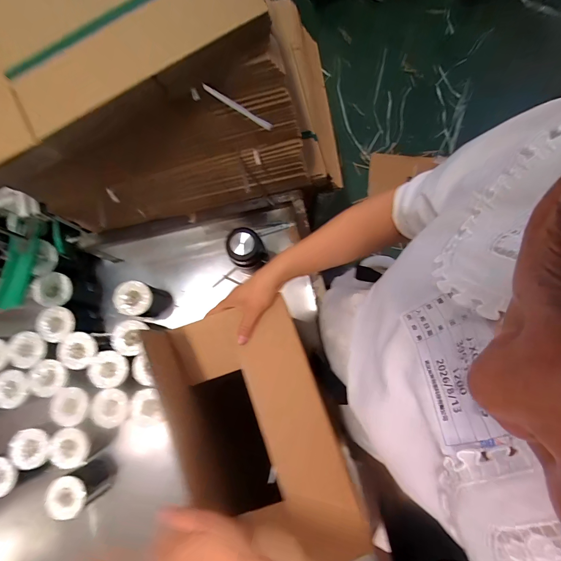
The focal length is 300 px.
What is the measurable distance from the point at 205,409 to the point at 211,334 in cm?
11.8

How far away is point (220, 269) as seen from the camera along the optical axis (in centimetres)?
106.6

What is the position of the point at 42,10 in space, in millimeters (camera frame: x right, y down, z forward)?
(-353, -402, 487)

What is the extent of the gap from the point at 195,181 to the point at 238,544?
67.0 cm

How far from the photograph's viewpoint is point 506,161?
0.28 metres

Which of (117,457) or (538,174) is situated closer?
(538,174)

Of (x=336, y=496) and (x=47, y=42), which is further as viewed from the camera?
(x=47, y=42)

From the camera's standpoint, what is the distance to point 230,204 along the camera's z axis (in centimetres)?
80.3

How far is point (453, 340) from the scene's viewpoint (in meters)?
0.26

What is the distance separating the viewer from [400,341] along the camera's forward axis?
30.0 centimetres

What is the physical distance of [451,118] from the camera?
215.2cm

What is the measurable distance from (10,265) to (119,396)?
42.6cm

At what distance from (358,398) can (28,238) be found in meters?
0.88

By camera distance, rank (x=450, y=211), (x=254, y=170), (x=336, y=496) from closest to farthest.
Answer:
1. (x=450, y=211)
2. (x=336, y=496)
3. (x=254, y=170)

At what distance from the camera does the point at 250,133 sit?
63.2 centimetres

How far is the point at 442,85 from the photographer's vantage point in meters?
2.08

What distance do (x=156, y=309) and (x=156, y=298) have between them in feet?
0.12

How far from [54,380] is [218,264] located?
54.1 cm

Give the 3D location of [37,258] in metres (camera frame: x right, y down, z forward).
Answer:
(-0.618, -0.055, 0.809)

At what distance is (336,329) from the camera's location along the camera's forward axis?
0.53 meters

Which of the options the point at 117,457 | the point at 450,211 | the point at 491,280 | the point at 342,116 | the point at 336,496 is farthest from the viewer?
the point at 342,116

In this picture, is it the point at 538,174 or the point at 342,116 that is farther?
the point at 342,116

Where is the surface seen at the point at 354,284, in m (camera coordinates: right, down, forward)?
(0.147, 0.007, 0.599)
